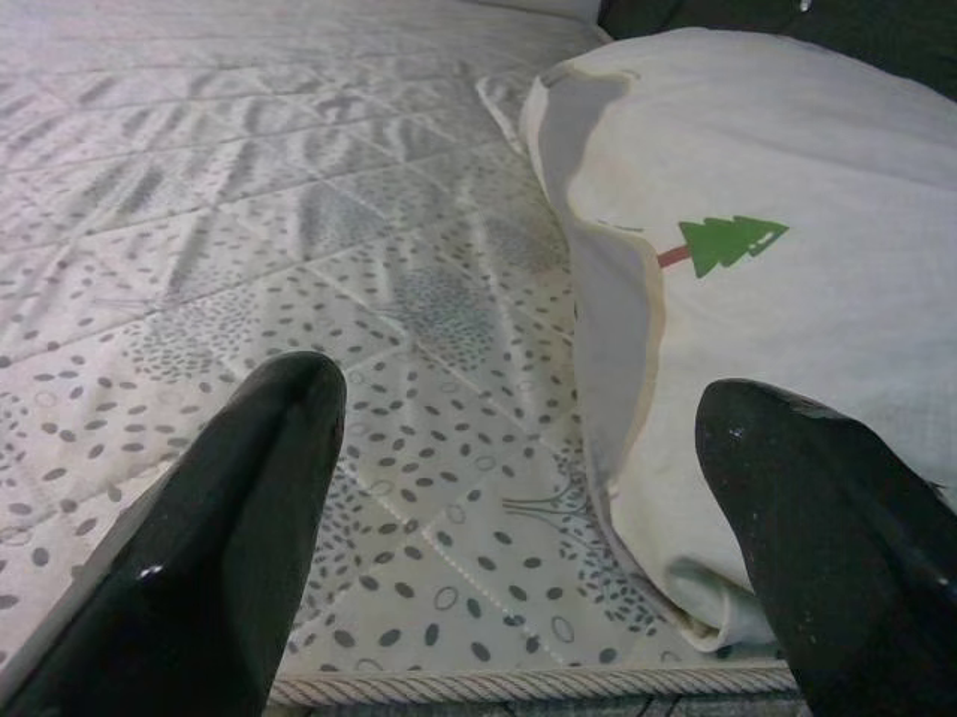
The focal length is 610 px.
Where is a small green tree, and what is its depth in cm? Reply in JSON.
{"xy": [728, 239], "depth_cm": 30.1}
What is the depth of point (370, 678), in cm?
22.8
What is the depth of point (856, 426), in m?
0.077
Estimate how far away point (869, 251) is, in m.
0.259
